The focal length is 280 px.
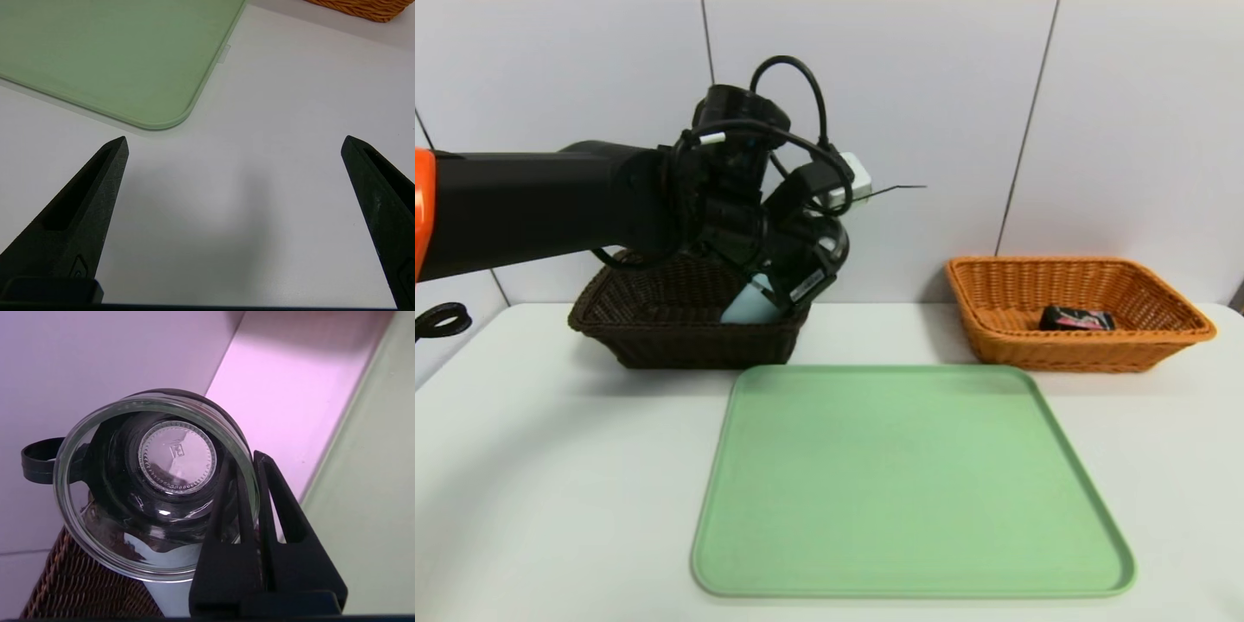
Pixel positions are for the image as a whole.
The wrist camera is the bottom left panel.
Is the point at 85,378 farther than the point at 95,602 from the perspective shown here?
No

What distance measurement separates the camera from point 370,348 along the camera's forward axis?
0.263 m

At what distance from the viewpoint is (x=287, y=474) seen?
11.15 inches

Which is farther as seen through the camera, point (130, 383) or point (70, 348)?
point (130, 383)

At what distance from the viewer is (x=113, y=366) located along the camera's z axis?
24.3 cm

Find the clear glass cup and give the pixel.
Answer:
[66,512]

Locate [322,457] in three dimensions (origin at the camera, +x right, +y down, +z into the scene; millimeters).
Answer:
(109, -9, 258)

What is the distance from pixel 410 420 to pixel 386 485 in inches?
2.43

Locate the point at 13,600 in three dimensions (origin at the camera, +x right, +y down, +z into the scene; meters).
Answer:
(-0.177, 0.123, 0.264)

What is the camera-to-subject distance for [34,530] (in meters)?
0.250

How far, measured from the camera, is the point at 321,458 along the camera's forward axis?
258 mm

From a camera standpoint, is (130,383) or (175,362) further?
(175,362)

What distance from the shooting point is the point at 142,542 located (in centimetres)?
12.1

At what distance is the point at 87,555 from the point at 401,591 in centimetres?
28.3

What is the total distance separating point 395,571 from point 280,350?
9.96 inches

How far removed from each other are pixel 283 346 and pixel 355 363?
84 mm

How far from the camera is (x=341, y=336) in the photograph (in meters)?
0.283

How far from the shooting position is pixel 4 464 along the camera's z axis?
0.682ft
